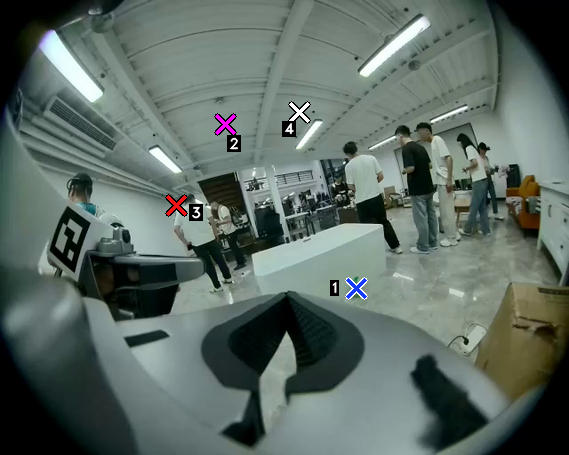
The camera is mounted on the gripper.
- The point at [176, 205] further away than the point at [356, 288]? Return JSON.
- {"value": true}
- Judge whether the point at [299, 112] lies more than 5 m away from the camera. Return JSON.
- {"value": false}
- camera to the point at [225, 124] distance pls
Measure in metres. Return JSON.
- {"value_m": 2.08}
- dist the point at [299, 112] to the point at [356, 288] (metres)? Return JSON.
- {"value_m": 3.21}
